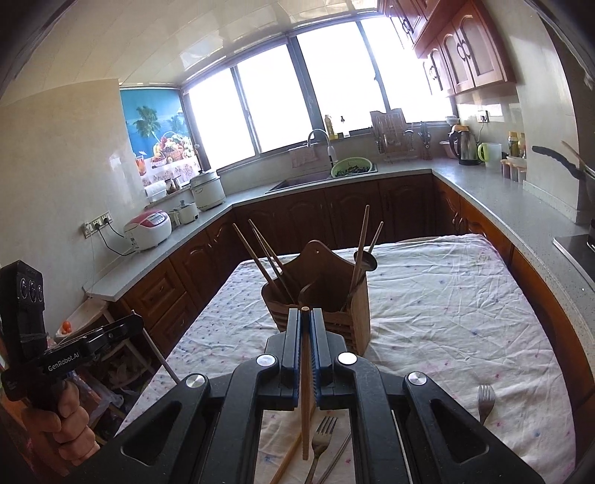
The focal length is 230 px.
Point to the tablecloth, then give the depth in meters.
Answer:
(446, 298), 0.386 meters

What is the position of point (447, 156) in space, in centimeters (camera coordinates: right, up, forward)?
(113.7, 77.6, 140.4)

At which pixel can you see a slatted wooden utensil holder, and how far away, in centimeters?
(322, 298), 33.7 centimeters

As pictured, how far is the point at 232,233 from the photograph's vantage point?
165.2 cm

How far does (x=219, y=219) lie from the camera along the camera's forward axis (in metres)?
1.537

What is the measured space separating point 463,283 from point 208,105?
8.909ft

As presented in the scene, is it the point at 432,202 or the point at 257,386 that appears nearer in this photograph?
the point at 257,386

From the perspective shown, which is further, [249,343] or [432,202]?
[432,202]

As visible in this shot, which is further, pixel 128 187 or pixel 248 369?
pixel 128 187

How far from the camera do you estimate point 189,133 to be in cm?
208.0

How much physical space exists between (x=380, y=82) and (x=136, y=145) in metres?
2.212

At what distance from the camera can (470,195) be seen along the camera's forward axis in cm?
66.5

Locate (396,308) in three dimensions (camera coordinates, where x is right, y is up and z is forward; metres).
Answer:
(0.183, -0.102, 0.412)

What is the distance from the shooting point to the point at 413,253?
551mm

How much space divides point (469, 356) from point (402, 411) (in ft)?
1.072

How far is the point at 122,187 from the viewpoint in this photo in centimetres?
124.9

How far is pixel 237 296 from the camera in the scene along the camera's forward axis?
1.976 ft

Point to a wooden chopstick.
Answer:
(306,387)

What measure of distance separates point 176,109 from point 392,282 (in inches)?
104.39

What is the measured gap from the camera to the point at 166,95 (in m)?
1.665
